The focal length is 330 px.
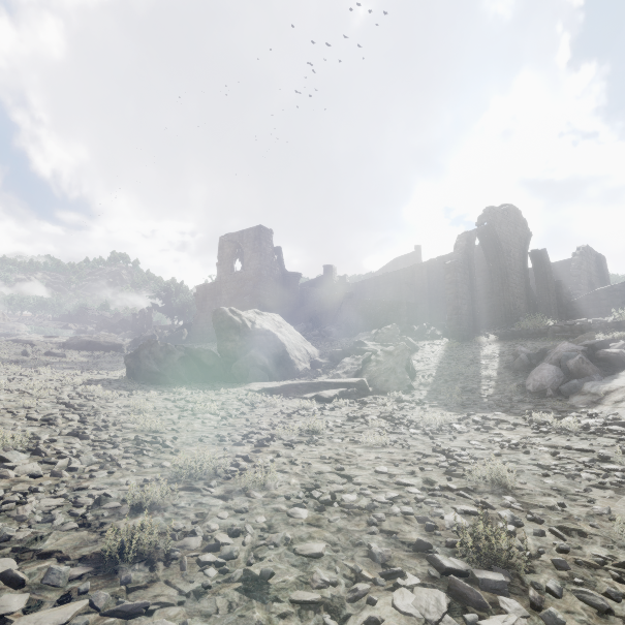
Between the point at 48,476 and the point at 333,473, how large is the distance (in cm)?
245

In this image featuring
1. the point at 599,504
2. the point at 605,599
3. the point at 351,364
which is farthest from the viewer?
the point at 351,364

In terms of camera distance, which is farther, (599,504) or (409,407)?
(409,407)

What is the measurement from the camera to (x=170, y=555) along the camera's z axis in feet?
5.50

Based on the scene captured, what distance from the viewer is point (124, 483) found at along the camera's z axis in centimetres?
266

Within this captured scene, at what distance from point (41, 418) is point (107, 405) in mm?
1916

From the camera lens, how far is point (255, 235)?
107 feet

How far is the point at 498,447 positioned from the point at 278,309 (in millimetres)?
30297

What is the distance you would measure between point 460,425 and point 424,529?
3742 millimetres

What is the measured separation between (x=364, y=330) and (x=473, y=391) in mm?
13943

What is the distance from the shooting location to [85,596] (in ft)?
4.51

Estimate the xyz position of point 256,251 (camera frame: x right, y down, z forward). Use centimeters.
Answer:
(-551, -598, 3225)

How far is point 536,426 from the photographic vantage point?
479 cm

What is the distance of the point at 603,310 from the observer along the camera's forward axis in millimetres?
20145

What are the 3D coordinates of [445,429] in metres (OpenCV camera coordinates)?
(2.00, 1.76, 5.04)

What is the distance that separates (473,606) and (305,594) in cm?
72

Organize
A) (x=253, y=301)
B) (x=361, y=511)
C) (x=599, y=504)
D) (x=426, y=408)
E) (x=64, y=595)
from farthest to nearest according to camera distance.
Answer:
(x=253, y=301) → (x=426, y=408) → (x=599, y=504) → (x=361, y=511) → (x=64, y=595)

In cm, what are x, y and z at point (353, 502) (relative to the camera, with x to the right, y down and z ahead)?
(31, 142, 249)

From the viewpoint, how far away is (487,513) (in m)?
2.25

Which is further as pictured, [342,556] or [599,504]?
[599,504]

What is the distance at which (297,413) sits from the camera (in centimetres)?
692

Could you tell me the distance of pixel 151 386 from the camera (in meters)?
11.4

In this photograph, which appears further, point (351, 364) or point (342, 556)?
point (351, 364)
